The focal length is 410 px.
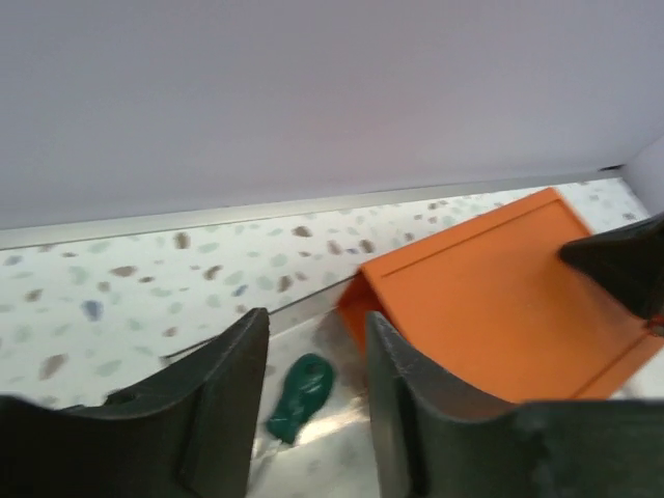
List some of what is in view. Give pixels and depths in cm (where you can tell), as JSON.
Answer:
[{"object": "green handle", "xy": [301, 396]}, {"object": "orange box", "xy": [498, 301], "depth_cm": 30.1}]

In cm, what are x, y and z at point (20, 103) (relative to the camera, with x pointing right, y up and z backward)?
(-22.1, 10.3, -27.7)

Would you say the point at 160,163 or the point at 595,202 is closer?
the point at 160,163

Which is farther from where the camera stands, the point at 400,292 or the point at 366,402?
the point at 366,402

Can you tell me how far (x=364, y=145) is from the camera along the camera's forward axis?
0.450 m

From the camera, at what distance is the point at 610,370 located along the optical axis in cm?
29.5

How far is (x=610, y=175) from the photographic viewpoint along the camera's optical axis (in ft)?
2.380

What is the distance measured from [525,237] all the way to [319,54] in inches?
8.97

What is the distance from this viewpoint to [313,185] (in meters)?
0.490

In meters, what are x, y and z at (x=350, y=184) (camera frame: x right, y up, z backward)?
(0.014, 0.086, -0.514)

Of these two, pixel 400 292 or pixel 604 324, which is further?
pixel 604 324

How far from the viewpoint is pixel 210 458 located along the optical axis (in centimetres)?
7.4

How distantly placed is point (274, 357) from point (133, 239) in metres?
0.183

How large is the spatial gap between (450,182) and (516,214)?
0.826 feet

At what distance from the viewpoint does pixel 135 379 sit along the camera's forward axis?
33.9cm

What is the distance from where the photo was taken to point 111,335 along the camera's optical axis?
35.0 cm

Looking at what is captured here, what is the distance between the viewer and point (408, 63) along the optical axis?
35.9 centimetres

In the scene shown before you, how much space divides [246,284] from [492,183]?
40.3cm
